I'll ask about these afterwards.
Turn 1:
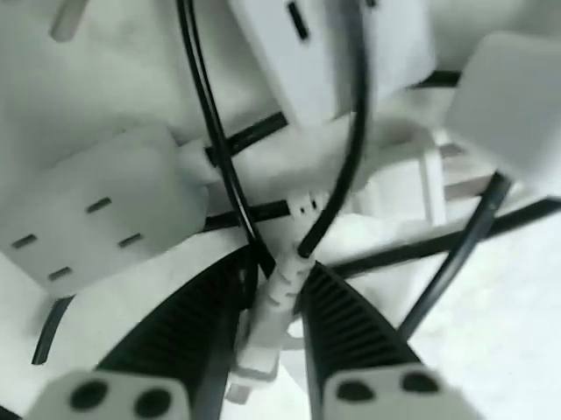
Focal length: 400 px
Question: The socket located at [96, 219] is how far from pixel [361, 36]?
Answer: 7.5 cm

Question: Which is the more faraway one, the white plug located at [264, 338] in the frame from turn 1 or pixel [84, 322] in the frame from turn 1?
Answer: pixel [84, 322] in the frame from turn 1

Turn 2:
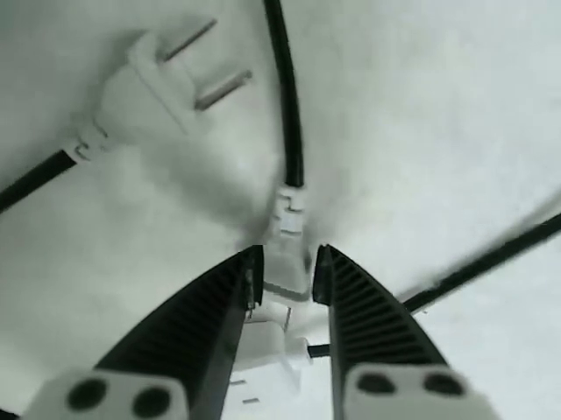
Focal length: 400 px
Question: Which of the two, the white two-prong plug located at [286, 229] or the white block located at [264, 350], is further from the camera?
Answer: the white block

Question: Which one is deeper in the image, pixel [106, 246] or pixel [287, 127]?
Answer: pixel [106, 246]

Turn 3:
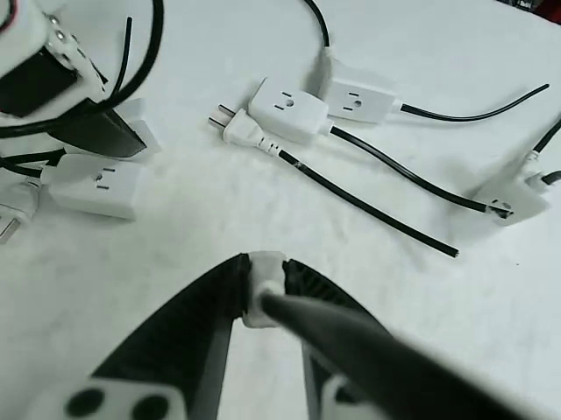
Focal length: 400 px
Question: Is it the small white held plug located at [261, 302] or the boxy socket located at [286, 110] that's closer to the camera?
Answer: the small white held plug

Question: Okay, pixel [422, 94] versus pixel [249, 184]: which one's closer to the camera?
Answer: pixel [249, 184]

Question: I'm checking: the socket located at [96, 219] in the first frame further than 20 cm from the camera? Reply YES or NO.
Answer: NO

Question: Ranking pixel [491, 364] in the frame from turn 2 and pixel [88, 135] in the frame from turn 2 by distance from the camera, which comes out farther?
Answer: pixel [491, 364] in the frame from turn 2

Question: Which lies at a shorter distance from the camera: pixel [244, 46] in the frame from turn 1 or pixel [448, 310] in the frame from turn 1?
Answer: pixel [244, 46] in the frame from turn 1

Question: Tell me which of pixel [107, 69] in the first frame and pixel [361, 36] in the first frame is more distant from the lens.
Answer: pixel [107, 69] in the first frame

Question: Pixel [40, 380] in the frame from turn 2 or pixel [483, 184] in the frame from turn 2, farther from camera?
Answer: pixel [40, 380] in the frame from turn 2

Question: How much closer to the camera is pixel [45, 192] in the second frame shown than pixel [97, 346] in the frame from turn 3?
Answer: 9.7 cm

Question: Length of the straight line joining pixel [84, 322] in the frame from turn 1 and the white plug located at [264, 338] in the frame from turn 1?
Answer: 8.3 cm

